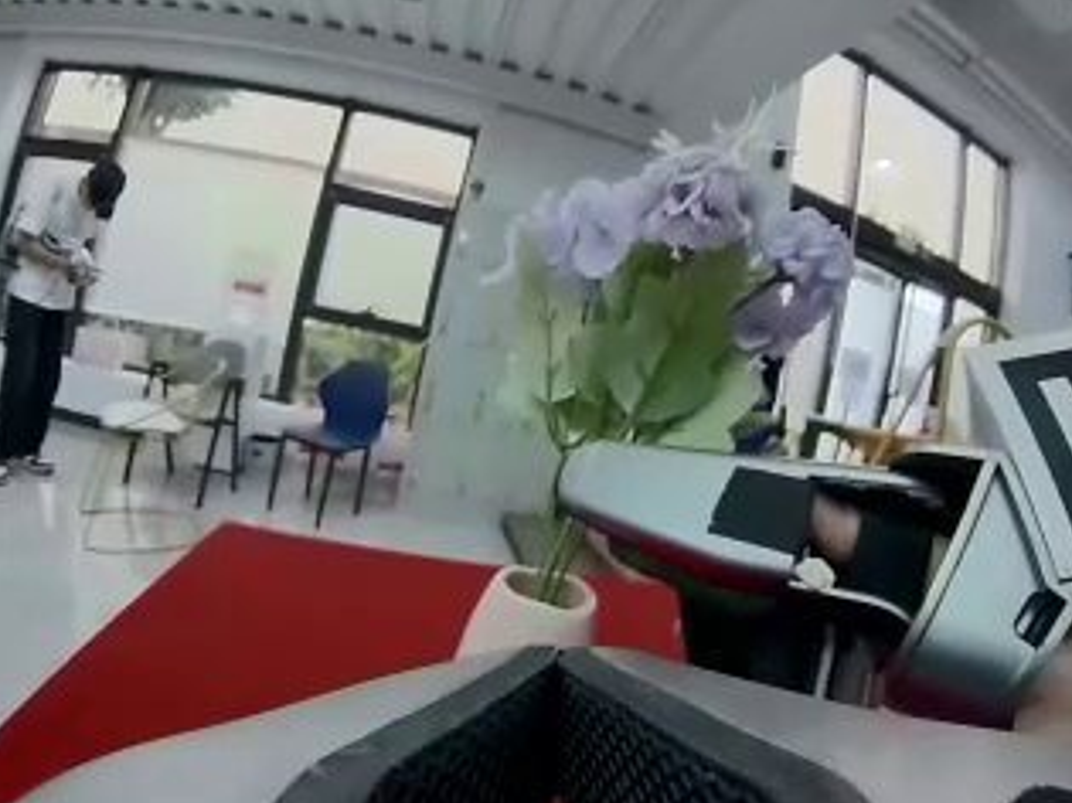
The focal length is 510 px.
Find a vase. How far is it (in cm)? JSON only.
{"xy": [536, 607], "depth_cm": 16.3}
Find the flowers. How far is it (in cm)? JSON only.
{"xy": [672, 229], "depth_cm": 15.0}
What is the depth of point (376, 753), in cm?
7.5
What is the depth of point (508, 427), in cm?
294.6
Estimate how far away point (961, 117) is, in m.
4.314
